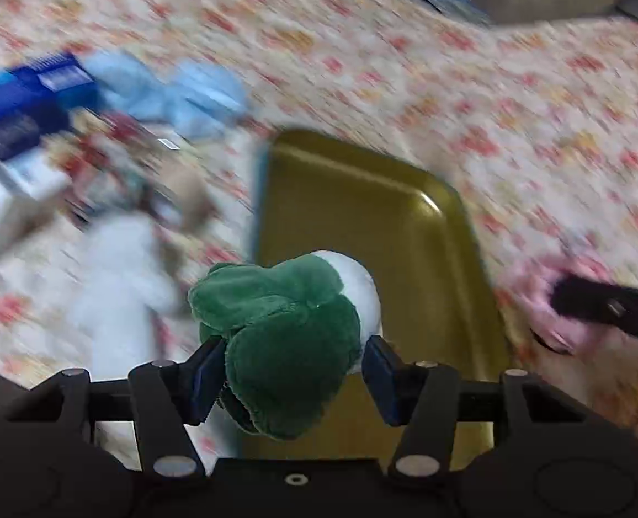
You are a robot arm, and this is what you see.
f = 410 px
camera range to point column 582, row 314 - 14 cm.
proximity winner point column 8, row 273 vs point column 593, row 84 - Point column 8, row 273.
closest between point column 261, row 417 and point column 382, row 319 - Point column 261, row 417.
